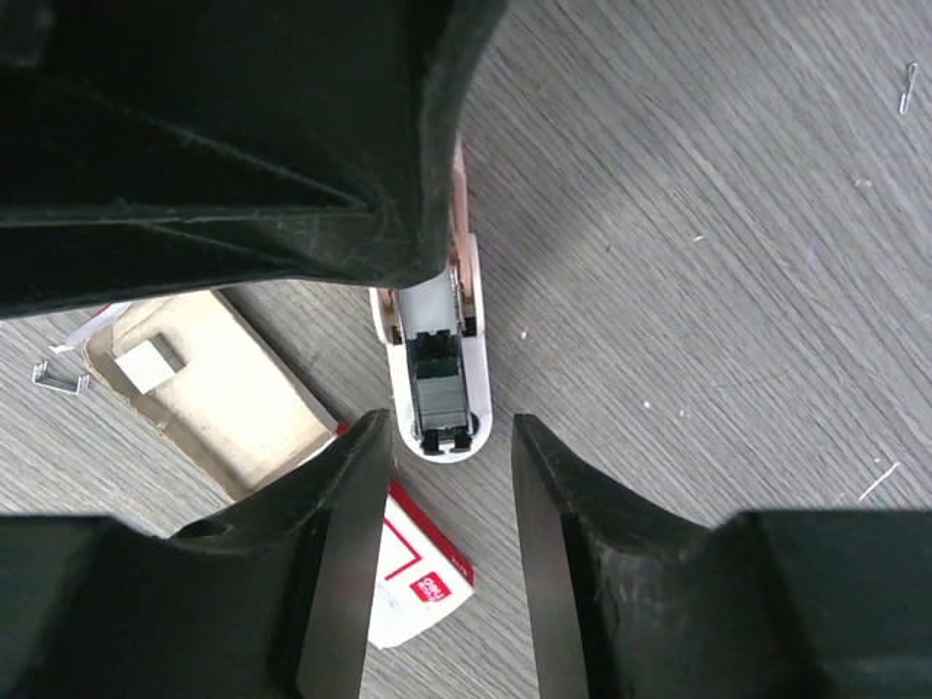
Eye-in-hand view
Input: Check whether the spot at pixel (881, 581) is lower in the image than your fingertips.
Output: yes
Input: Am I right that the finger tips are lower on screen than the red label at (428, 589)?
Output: no
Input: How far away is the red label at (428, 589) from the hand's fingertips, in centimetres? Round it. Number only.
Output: 6
